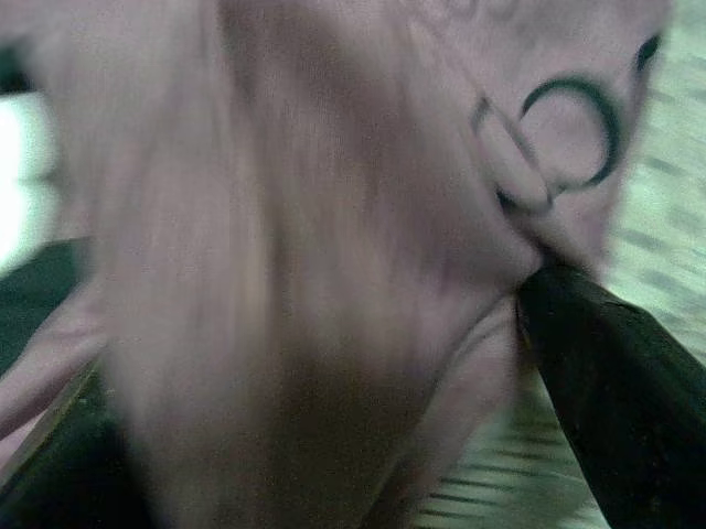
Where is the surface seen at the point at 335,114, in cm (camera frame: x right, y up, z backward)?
(-0.3, 2.4, -7.1)

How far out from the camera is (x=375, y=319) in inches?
3.13

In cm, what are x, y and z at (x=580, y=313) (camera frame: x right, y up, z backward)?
(3.7, -0.8, -7.5)

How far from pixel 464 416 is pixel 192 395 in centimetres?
5.9

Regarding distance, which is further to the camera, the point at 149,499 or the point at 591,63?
the point at 591,63

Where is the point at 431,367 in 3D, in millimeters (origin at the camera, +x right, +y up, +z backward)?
(15, -20, -89)

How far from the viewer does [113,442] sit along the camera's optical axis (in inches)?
2.46

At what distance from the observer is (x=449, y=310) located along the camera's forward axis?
0.088 metres

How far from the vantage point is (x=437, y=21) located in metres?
0.084

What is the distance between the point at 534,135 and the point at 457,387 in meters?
0.054

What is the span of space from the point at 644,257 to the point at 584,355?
0.038m

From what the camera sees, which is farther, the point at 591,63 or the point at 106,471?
the point at 591,63

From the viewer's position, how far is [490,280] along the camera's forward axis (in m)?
0.089

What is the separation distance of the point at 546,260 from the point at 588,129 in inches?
1.17

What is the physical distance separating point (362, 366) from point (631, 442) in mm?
41

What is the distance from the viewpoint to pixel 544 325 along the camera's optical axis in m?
0.084

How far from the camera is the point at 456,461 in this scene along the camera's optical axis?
0.098 meters

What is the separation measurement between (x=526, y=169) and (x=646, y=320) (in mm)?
34

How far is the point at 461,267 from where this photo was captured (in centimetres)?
8.5

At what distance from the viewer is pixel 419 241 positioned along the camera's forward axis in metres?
0.081

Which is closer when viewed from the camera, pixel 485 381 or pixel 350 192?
pixel 350 192
